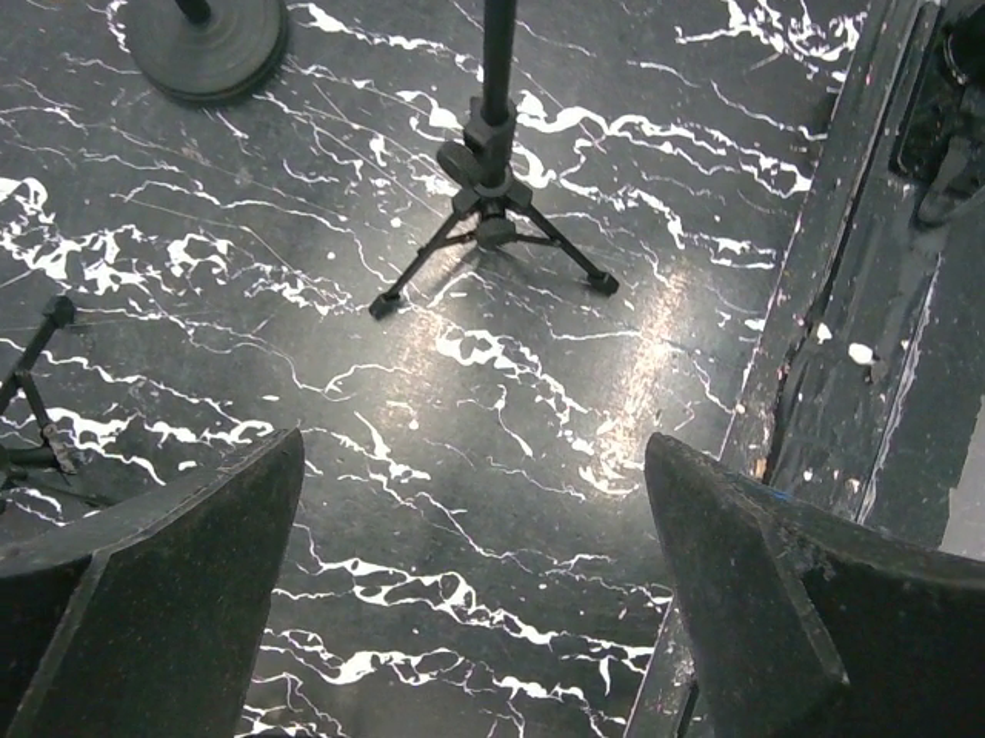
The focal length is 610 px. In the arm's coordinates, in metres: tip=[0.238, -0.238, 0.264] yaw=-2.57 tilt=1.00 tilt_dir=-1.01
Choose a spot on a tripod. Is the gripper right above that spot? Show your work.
Tripod: pixel (477, 165)
Going straight down, the gripper lands at: (470, 448)
Offset right in the picture ≈ 0.002 m
Offset up in the picture ≈ 0.127 m
Picture right, in the arm's axes = (cos(yaw), sin(yaw)) = (cos(-2.57), sin(-2.57)) = (-0.841, -0.541)
Picture up, in the arm's axes = (-sin(yaw), cos(yaw)) = (0.541, -0.841)
Move = offset right × picture right + offset up × picture up = 0.002 × (-0.841, -0.541) + 0.127 × (0.541, -0.841) = (0.067, -0.108) m
Target = tip + move = (0.238, -0.238) + (0.067, -0.108) = (0.305, -0.346) m
Distance to move = √(0.067² + (-0.108)²) = 0.127 m
Lined up (within 0.02 m)? 0.127 ≥ 0.02, so no
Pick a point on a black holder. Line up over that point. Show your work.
Black holder: pixel (207, 53)
Going straight down, the gripper lands at: (470, 448)
Offset right in the picture ≈ -0.179 m
Offset up in the picture ≈ 0.262 m
Picture right, in the arm's axes = (cos(yaw), sin(yaw)) = (cos(-2.57), sin(-2.57)) = (-0.841, -0.541)
Picture up, in the arm's axes = (-sin(yaw), cos(yaw)) = (0.541, -0.841)
Move = offset right × picture right + offset up × picture up = -0.179 × (-0.841, -0.541) + 0.262 × (0.541, -0.841) = (0.292, -0.124) m
Target = tip + move = (0.238, -0.238) + (0.292, -0.124) = (0.530, -0.362) m
Distance to move = √(0.292² + (-0.124)²) = 0.317 m
Lined up to begin with (within 0.02 m)? 0.317 ≥ 0.02, so no
